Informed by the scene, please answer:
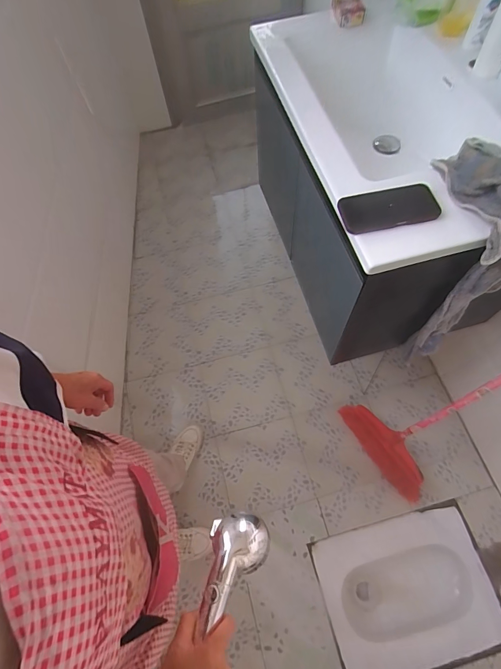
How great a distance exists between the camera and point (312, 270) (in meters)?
1.45

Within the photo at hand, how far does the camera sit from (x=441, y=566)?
1.07 meters

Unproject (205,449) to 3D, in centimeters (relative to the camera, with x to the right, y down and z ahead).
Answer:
(-17.3, 43.7, 126.0)

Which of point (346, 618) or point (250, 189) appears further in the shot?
point (250, 189)

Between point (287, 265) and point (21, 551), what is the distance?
150.8cm

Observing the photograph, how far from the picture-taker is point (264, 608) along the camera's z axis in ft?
3.41

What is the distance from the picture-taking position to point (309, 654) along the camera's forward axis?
0.98 metres

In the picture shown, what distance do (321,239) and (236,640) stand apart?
142.3 cm

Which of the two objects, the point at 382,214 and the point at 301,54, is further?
the point at 301,54

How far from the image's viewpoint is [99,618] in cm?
21.2

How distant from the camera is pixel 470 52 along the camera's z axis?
0.76 metres

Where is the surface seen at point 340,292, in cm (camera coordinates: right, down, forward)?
(35.6, -16.5, 134.2)

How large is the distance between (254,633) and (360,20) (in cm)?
173.9

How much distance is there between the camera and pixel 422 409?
4.188 ft

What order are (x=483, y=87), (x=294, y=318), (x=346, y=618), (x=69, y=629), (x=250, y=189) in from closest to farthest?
1. (x=69, y=629)
2. (x=483, y=87)
3. (x=346, y=618)
4. (x=294, y=318)
5. (x=250, y=189)

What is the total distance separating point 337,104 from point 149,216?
3.541 feet

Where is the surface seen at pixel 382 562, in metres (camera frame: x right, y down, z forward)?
(0.453, 0.784, 1.126)

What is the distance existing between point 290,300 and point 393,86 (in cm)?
78.7

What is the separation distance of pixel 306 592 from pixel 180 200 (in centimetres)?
183.9

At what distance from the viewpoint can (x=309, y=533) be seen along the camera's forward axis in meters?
1.12

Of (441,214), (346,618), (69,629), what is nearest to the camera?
(69,629)

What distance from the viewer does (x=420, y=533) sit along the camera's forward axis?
111.1cm

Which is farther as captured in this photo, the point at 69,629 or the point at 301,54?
the point at 301,54
